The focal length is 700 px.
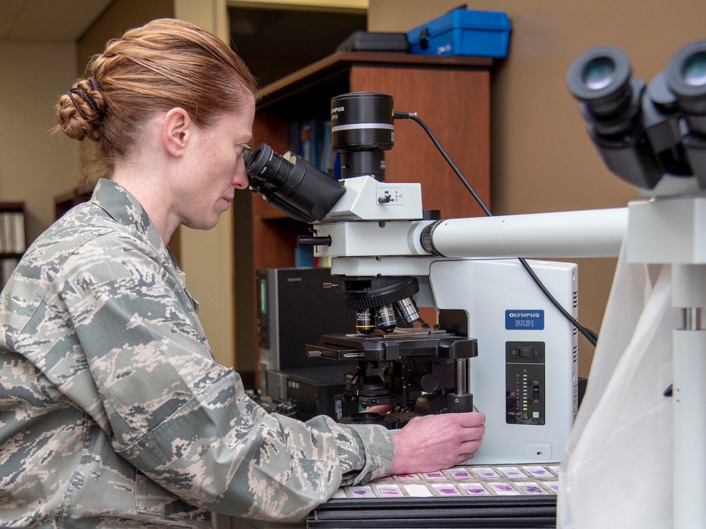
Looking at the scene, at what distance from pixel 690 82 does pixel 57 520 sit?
2.66ft

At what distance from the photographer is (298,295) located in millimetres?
1648

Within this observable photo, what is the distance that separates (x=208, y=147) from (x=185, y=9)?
256cm

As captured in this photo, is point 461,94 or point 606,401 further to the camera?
point 461,94

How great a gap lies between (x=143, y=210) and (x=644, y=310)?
67 centimetres

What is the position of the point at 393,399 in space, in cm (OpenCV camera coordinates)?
(6, 22, 112)

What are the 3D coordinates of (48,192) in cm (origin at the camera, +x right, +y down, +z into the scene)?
(-230, -55, 528)

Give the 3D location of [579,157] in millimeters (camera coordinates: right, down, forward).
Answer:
(523, -247, 1616)

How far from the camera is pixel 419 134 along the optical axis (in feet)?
5.98

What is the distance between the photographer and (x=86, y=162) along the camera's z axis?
1080 millimetres

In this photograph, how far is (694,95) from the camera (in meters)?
0.42

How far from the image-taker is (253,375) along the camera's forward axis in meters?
4.26

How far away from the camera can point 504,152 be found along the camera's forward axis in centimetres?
190

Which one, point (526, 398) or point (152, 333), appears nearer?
point (152, 333)

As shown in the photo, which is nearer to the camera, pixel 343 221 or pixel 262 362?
pixel 343 221

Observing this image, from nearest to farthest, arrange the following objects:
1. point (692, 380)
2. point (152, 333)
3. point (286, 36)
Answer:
point (692, 380), point (152, 333), point (286, 36)

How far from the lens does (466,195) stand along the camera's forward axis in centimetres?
187

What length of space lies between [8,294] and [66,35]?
4.83 meters

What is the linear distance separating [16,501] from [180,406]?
0.25 m

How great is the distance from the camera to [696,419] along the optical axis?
1.81 ft

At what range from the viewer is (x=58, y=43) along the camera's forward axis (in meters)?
5.29

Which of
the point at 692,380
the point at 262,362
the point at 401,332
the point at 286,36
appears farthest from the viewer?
the point at 286,36

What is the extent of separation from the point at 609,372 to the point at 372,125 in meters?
0.59
